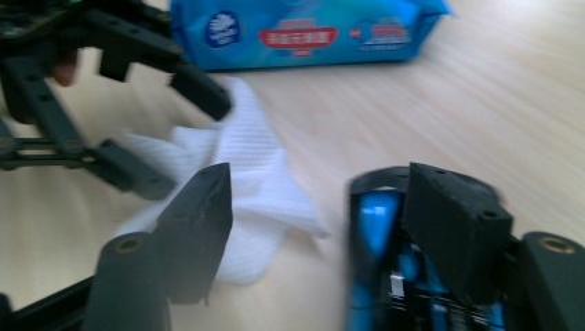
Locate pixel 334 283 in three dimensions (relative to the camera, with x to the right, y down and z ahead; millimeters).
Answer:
(22, 59, 149)

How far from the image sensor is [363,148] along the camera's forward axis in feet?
0.64

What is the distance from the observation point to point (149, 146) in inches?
6.50

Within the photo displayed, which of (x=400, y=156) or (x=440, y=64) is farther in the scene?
(x=440, y=64)

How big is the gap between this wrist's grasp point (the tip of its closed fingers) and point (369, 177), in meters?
0.04

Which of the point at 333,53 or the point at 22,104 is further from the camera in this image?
the point at 333,53

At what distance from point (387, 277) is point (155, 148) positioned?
134 mm

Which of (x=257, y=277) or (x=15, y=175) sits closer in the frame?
(x=257, y=277)

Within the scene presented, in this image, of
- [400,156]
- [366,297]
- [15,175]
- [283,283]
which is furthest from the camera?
[15,175]

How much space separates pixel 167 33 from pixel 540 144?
0.24m

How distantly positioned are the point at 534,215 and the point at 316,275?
120 millimetres

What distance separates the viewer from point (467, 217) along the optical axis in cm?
7.1

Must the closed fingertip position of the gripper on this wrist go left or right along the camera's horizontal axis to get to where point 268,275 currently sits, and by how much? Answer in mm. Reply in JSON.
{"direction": "left", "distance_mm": 21}

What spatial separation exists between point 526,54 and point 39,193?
1.222 feet

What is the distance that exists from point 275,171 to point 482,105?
15.1cm

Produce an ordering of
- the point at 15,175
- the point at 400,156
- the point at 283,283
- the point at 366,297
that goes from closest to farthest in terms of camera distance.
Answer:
the point at 366,297 → the point at 283,283 → the point at 400,156 → the point at 15,175

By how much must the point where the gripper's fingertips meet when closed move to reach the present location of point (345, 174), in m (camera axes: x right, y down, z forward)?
(0.025, -0.003, 0.073)

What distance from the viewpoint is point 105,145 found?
0.14 metres

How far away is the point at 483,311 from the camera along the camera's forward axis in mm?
87

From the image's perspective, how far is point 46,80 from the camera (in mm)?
134

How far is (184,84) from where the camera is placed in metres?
0.18

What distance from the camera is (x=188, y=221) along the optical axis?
68 millimetres

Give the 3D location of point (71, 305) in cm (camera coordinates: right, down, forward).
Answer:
(-4.7, 3.0, 6.3)

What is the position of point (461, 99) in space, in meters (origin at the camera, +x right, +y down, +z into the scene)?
(0.121, -0.047, 0.211)

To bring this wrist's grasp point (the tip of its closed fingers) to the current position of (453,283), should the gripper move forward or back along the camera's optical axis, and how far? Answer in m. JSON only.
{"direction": "back", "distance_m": 0.035}

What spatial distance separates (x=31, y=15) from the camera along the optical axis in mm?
137

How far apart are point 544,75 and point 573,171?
8.7cm
